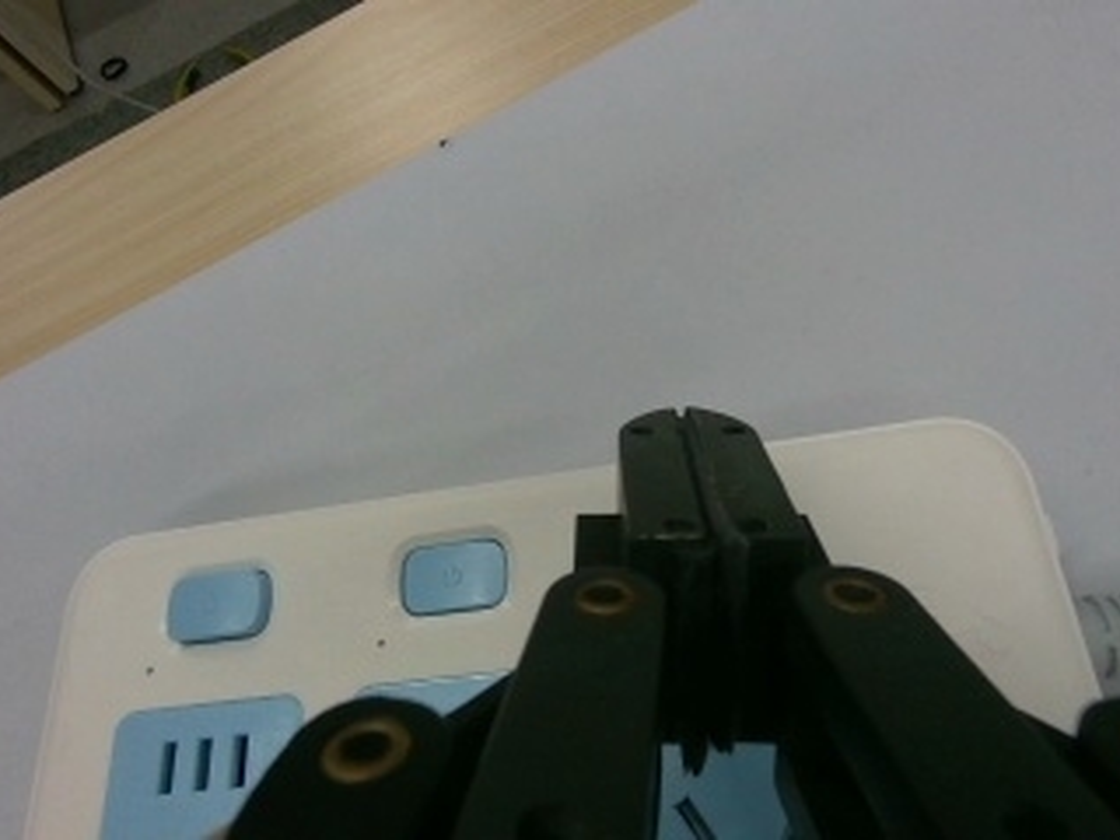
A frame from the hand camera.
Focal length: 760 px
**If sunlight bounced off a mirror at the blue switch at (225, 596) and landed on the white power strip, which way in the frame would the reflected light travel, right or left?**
Right

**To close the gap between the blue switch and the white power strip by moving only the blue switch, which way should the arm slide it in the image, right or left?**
Right

